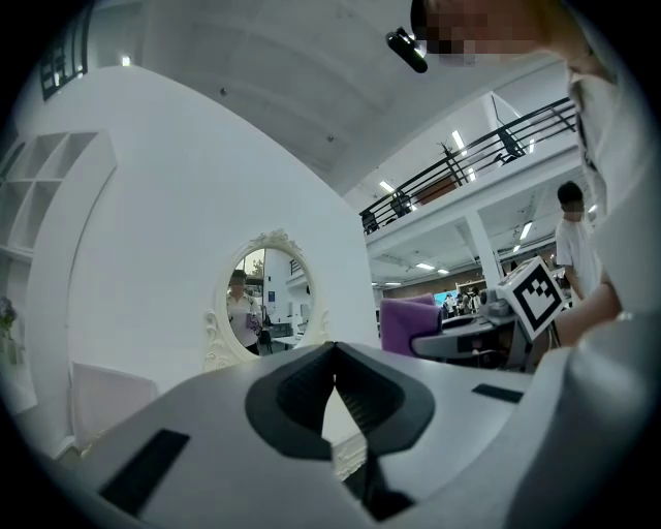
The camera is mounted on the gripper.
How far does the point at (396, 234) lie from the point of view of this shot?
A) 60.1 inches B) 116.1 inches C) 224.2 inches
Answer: B
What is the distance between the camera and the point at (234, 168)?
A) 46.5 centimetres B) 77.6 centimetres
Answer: B
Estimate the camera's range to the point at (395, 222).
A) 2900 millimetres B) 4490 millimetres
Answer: A
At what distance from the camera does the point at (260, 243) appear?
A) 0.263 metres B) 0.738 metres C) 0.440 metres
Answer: B
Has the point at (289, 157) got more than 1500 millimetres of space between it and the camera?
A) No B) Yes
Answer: A
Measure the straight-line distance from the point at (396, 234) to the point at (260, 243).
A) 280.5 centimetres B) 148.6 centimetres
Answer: A
